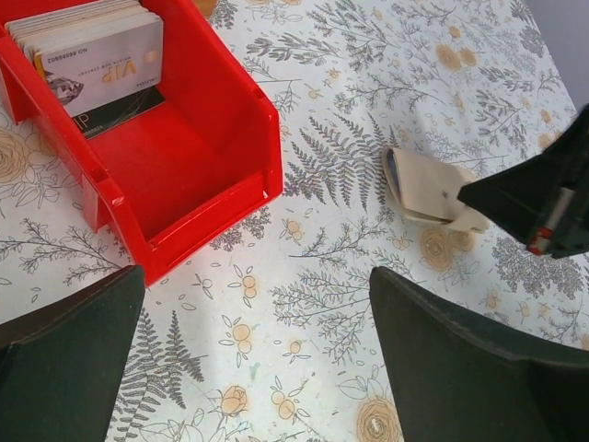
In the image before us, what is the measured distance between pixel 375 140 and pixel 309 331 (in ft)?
0.668

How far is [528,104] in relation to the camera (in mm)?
562

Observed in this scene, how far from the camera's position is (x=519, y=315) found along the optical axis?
1.353ft

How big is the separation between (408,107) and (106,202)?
0.352 metres

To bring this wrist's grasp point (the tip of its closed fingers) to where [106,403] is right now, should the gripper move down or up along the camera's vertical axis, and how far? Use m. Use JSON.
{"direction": "down", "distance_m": 0.033}

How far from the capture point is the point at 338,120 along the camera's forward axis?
0.387m

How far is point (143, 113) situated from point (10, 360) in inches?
10.15

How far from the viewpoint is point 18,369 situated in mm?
69

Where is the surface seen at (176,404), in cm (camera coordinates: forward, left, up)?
(24.1, 7.4, -11.5)

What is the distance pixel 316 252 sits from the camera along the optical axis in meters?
0.326

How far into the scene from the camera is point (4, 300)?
0.706ft

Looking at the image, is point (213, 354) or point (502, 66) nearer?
point (213, 354)

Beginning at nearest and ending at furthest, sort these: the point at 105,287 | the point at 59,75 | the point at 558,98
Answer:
the point at 105,287 < the point at 59,75 < the point at 558,98

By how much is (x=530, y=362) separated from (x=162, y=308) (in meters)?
0.230

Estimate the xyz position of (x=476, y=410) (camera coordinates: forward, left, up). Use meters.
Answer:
(0.080, -0.036, -0.037)

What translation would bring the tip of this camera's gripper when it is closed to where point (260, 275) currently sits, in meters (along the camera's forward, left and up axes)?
(0.148, 0.012, -0.021)

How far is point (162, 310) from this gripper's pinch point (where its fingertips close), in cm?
13.5

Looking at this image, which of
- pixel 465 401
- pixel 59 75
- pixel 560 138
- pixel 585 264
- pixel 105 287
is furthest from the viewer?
pixel 585 264

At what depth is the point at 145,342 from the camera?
0.801 feet

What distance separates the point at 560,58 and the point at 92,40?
70.9 centimetres

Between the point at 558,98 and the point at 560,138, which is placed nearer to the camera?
the point at 560,138

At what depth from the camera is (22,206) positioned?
23.6 cm

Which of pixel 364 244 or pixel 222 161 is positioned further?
pixel 364 244

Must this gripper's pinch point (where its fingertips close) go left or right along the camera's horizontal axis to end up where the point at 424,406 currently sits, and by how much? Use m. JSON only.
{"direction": "right", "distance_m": 0.048}

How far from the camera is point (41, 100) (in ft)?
0.609

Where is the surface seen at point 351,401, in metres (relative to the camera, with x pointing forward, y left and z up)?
(0.297, -0.042, -0.134)

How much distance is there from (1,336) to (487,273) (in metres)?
0.421
